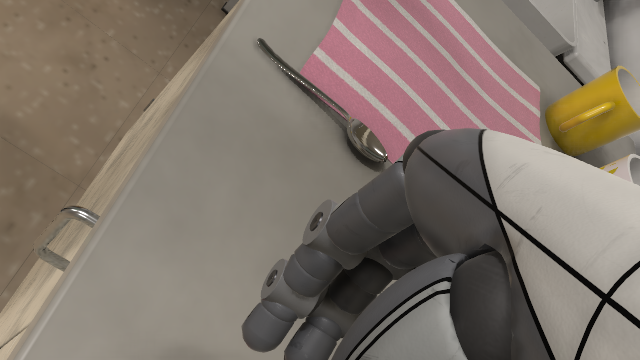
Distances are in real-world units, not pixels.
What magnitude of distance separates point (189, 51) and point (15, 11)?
43.5 cm

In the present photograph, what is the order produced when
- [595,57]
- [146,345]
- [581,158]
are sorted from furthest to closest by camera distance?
[595,57], [581,158], [146,345]

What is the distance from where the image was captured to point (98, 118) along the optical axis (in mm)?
1311

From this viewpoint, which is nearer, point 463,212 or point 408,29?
point 463,212

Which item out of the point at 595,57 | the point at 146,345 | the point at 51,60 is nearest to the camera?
the point at 146,345

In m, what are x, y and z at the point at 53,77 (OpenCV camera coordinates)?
(-0.606, -0.233, 1.281)

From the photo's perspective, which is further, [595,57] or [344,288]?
[595,57]

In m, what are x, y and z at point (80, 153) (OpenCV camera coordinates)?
(-0.532, -0.059, 1.250)

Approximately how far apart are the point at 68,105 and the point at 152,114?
1.626 feet

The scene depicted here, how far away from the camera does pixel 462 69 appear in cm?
62.2

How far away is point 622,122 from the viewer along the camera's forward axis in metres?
0.649

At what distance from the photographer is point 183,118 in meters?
0.361

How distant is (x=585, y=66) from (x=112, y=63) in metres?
1.063

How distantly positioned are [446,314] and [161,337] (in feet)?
0.801

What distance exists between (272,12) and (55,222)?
0.768 feet

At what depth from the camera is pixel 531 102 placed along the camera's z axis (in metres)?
0.700

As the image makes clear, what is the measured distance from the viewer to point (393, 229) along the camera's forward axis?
0.518 feet

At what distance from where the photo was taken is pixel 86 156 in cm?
125.6

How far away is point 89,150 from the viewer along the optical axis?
4.155ft

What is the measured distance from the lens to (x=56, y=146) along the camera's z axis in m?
1.222

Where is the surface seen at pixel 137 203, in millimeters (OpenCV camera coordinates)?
(-103, 13, 318)

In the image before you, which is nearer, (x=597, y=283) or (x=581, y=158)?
(x=597, y=283)

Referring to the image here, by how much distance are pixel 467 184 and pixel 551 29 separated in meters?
0.934
